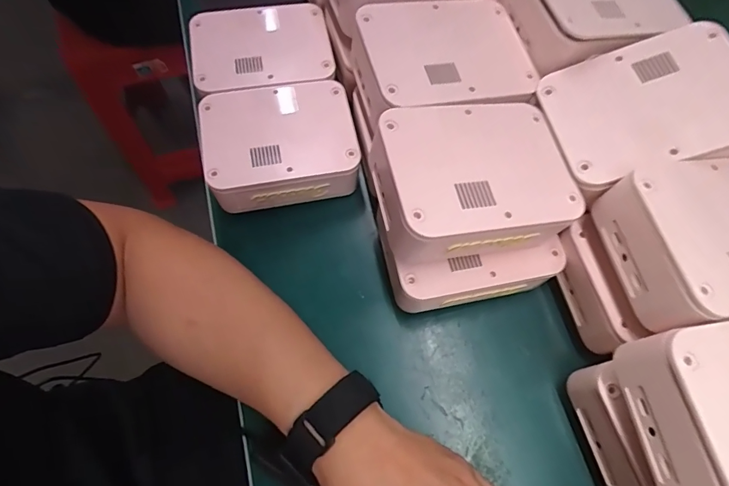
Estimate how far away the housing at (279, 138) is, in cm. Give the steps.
Endpoints: (201, 160), (356, 135)
Actual size ~ 14.1 cm
Apparent size = sqrt((356 - 201)**2 + (160 - 135)**2) = 157 px
Focal length ~ 430 px
Distance = focal length * actual size / apparent size = 430 * 14.1 / 157 = 38.6 cm
